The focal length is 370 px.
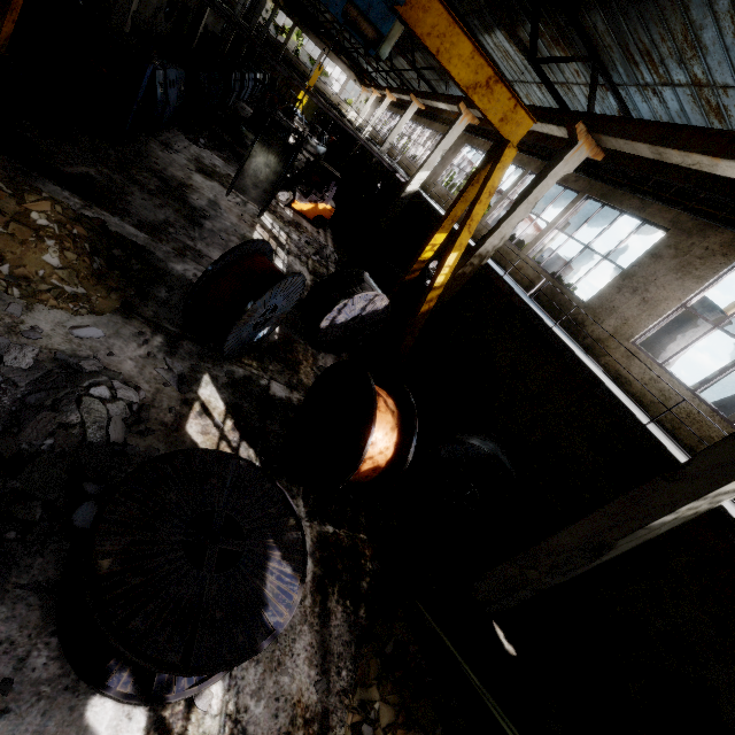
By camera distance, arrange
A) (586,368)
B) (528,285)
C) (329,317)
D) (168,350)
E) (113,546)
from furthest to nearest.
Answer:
(528,285)
(329,317)
(586,368)
(168,350)
(113,546)

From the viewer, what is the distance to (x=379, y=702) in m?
4.39

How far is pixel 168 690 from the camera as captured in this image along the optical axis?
328 cm

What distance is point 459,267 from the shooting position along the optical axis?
36.4 ft

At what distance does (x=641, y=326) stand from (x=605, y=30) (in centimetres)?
721

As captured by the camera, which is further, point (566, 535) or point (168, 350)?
point (168, 350)

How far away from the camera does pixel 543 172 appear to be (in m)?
9.85

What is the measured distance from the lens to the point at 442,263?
9930mm

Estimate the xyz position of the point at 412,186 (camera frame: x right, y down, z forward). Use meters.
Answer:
(2.20, -8.79, 17.86)

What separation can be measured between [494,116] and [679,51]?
375 cm

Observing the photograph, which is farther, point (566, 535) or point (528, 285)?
point (528, 285)

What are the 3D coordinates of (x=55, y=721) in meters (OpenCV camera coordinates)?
(-2.38, 2.70, 2.80)

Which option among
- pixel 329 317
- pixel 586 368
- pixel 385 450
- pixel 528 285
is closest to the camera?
pixel 385 450

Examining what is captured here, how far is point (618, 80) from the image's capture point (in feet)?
32.9

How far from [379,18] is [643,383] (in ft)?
31.3

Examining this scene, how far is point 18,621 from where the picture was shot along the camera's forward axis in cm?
303

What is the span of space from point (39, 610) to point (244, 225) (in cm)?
1092

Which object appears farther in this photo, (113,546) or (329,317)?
(329,317)

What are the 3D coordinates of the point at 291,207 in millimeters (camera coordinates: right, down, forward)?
(-3471, -7282, 16703)

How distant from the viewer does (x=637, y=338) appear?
360 inches

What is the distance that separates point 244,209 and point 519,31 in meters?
10.7

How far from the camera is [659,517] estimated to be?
4781mm

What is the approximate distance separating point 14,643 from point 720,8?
12.7 meters
